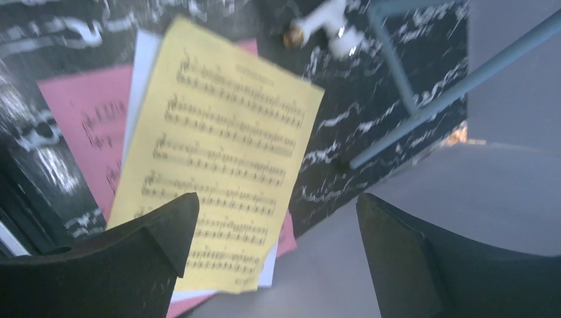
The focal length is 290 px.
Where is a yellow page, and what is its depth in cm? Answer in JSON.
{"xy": [227, 118], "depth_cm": 33.2}
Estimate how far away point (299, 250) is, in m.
0.45
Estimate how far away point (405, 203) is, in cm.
49.9
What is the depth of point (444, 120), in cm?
57.7
